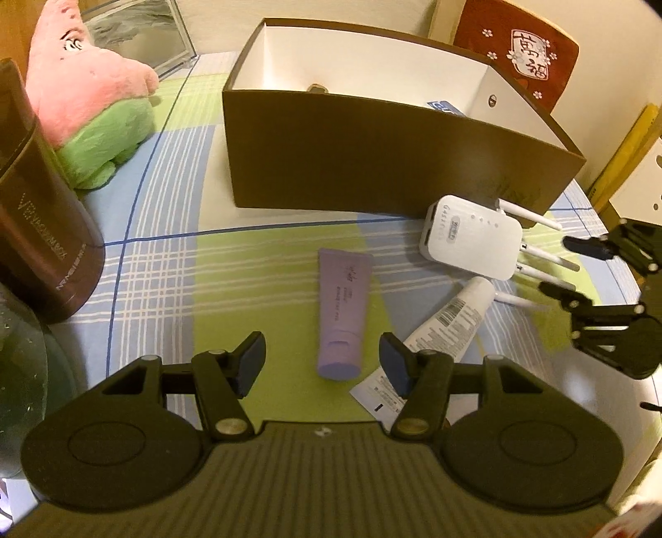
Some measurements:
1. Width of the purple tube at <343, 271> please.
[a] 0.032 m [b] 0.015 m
a
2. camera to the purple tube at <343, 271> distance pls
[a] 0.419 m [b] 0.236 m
b
